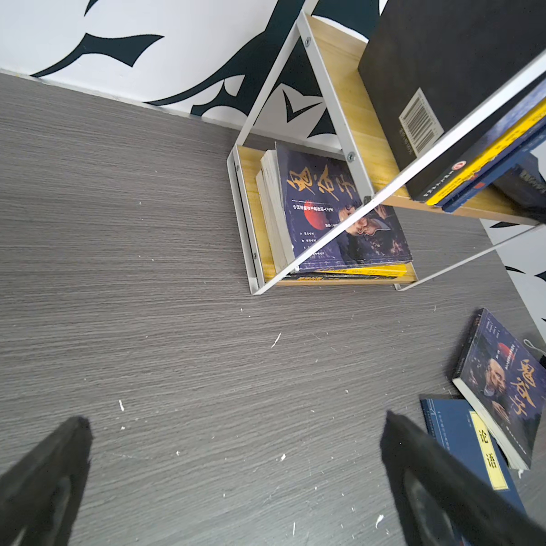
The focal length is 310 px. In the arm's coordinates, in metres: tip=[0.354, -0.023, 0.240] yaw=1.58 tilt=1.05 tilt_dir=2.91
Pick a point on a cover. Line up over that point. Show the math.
Cover: at (319, 192)
Spot straight below the gripper: (133, 448)
Error right in the picture ≈ 0.176 m
Error up in the picture ≈ 0.267 m
Picture right, in the arm's axes = (cos(yaw), sin(yaw)) = (cos(1.58), sin(1.58)) = (-0.009, 1.000)
Picture up, in the arm's axes = (-sin(yaw), cos(yaw)) = (-1.000, -0.009)
Move = error right × picture right + error up × picture up = 0.176 × (-0.009, 1.000) + 0.267 × (-1.000, -0.009) = (-0.269, 0.174) m
Target = tip + move = (0.354, -0.023) + (-0.269, 0.174) = (0.085, 0.151) m
Distance to move = √((-0.269)² + 0.174²) = 0.320 m
Lined up to begin with (within 0.02 m)? 0.320 ≥ 0.02, so no
